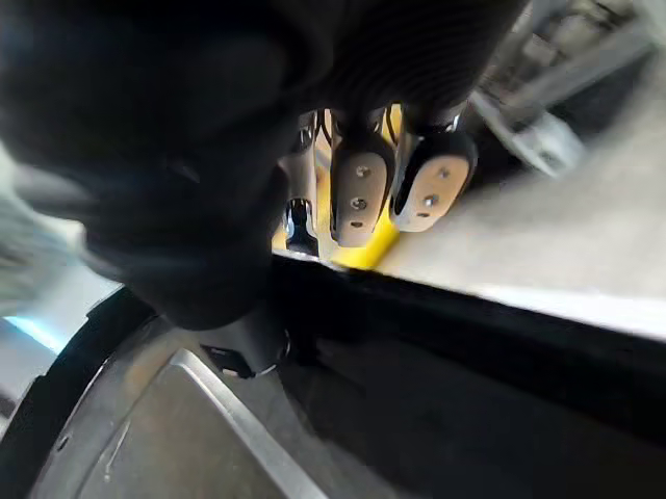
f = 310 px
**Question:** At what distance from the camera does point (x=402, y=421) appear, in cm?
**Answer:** Roughly 7.8 cm.

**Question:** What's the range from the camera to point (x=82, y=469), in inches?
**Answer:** Roughly 5.3 in.

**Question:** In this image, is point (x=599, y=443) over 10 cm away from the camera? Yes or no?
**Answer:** No.

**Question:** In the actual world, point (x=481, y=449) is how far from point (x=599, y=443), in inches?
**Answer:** Roughly 0.9 in.

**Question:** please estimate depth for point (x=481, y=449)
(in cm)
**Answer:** Roughly 6.9 cm.

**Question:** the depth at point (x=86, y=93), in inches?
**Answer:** Roughly 1.6 in.

